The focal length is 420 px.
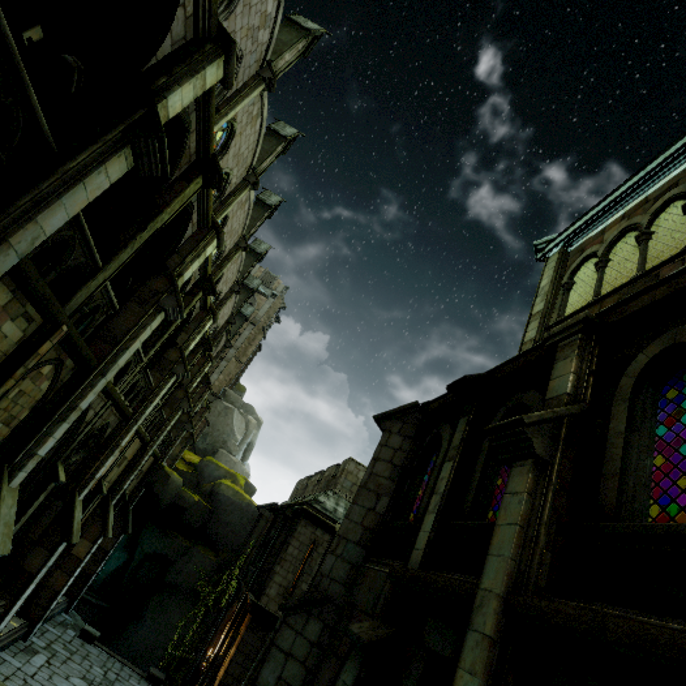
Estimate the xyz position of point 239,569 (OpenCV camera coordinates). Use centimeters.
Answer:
(-680, 1448, 2734)

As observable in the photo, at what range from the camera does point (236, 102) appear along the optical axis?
15.4m

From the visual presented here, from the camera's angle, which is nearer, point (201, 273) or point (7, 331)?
point (7, 331)

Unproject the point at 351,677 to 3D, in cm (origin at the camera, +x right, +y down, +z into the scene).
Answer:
(7, 424, 560)

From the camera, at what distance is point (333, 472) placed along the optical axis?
25.5 m

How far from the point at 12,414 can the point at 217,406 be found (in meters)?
34.4

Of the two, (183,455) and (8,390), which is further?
(183,455)

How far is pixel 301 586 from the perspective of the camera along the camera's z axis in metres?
19.2

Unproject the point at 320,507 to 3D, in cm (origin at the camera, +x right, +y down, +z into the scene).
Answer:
(-122, 796, 2076)

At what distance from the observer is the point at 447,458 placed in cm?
735

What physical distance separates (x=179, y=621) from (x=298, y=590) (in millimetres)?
12259

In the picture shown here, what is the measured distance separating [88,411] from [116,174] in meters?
8.29

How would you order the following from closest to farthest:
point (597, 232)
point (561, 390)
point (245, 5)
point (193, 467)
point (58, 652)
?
point (561, 390), point (597, 232), point (245, 5), point (58, 652), point (193, 467)

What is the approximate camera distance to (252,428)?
1864 inches

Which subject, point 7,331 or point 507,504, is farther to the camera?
point 7,331

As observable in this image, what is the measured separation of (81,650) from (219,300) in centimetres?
2135

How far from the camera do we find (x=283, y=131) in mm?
23434

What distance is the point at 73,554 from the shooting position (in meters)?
18.3

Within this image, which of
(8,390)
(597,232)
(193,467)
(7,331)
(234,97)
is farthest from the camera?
(193,467)

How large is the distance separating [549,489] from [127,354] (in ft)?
33.8

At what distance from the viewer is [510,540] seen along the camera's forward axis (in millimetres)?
4407

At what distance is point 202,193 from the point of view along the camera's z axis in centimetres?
1139

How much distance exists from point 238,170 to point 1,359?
626 inches
